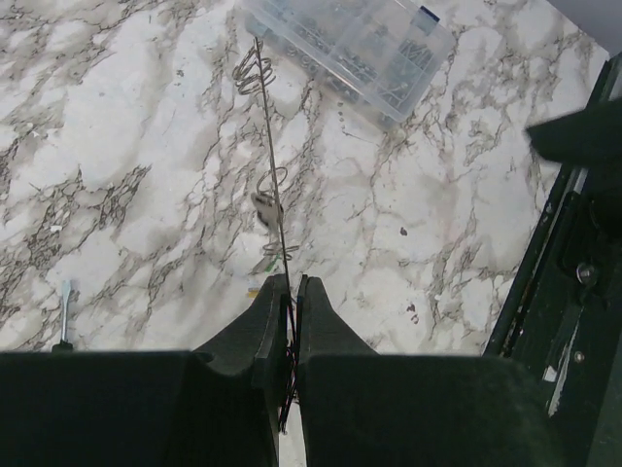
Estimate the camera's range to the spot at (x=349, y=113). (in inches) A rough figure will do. The spot at (x=349, y=113) sits about 16 in away.
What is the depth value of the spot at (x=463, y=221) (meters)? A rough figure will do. Looks like 0.43 m.
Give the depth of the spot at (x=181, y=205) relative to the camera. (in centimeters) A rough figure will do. Approximately 35 cm.
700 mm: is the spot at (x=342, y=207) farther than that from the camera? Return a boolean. false
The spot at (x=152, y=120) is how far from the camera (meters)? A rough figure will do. Depth: 0.36 m.
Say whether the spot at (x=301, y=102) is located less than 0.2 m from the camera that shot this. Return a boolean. false
